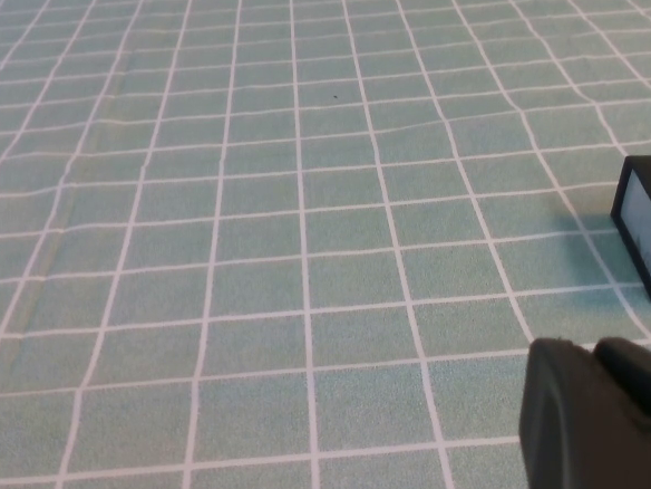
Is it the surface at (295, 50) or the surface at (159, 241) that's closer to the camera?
Going with the surface at (159, 241).
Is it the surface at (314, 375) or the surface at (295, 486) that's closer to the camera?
Going with the surface at (295, 486).
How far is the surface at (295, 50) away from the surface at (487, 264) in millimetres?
Best guess: 302 millimeters.
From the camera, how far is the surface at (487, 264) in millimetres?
Maybe 337 millimeters.
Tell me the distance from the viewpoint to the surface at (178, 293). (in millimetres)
Around 337 millimeters.
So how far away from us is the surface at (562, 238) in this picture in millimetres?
That's 349 millimeters.
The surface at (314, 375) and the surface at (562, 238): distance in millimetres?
I get 152 millimeters.
